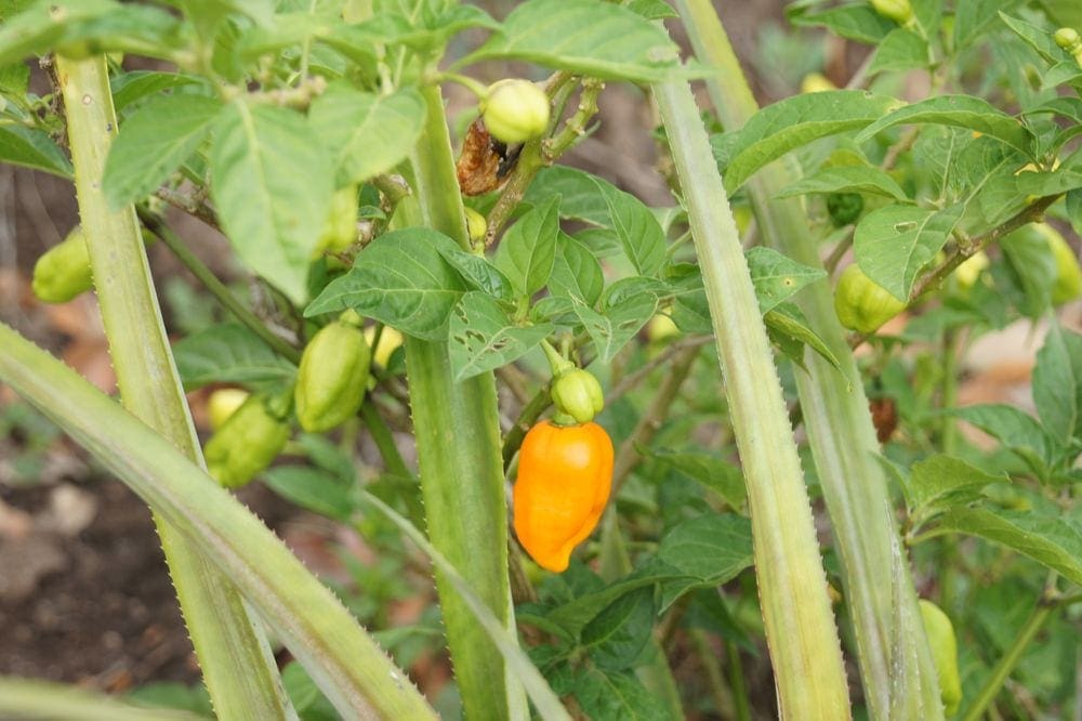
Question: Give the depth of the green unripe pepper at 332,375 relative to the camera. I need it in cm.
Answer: 61.6 centimeters

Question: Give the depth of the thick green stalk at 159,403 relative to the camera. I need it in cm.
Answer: 56.4 centimeters

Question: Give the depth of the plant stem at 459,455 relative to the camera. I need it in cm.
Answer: 56.8 centimeters

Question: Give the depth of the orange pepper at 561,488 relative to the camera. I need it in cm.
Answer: 56.8 centimeters

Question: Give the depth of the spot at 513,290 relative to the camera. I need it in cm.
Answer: 56.6 centimeters

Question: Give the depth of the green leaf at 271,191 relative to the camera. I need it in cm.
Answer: 44.4 centimeters

